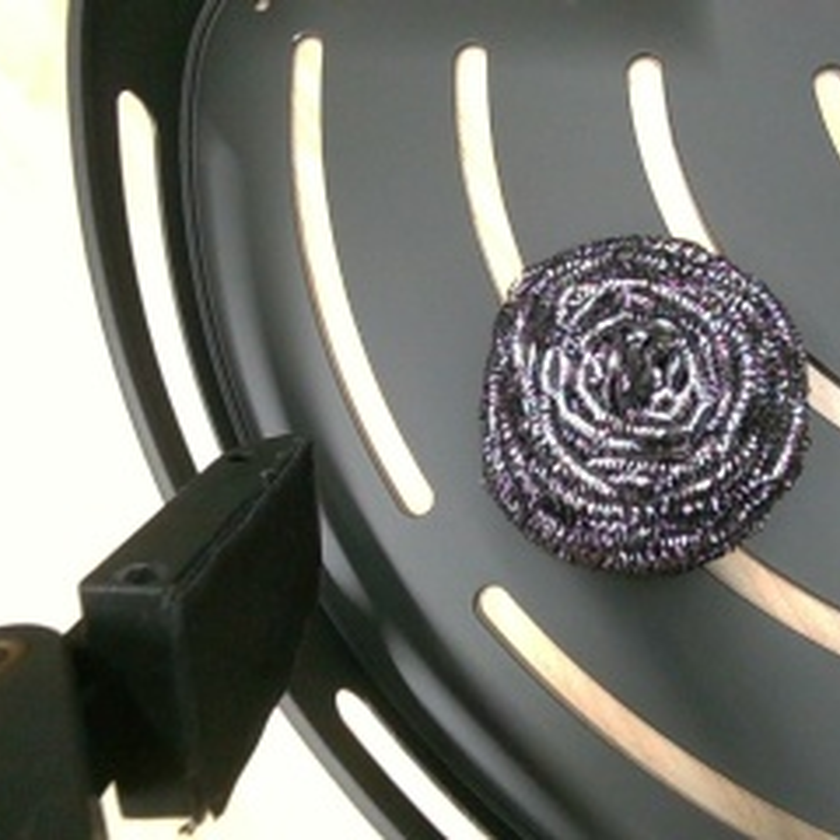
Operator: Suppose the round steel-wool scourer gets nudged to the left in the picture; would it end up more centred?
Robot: yes
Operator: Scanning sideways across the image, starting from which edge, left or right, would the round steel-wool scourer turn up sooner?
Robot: right
